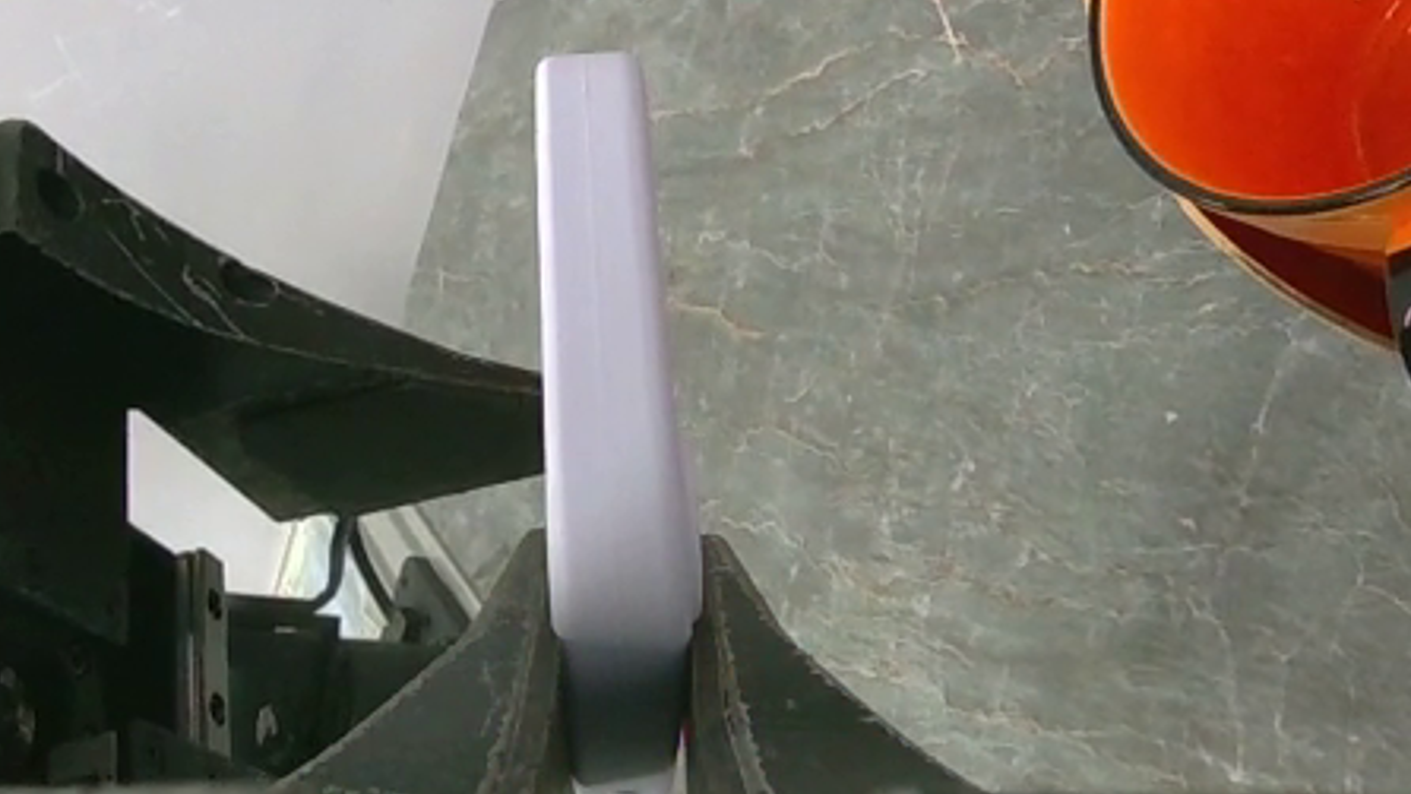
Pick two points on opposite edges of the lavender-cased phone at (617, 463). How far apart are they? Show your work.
Physical size ≈ 1.3 cm
Opposite edges: (546, 466), (685, 461)
Apparent size = √((685 − 546)² + (466 − 461)²) = 139 px
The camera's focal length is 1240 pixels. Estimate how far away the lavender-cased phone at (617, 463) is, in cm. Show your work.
Depth = focal length × physical size ÷ apparent size = 1240 × 1.3 ÷ 139 = 11.6 cm
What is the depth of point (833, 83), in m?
0.430
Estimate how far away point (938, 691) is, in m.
0.346
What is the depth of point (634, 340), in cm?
12.2
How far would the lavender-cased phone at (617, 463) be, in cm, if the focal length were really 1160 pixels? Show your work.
Depth = focal length × physical size ÷ apparent size = 1160 × 1.3 ÷ 139 = 10.8 cm
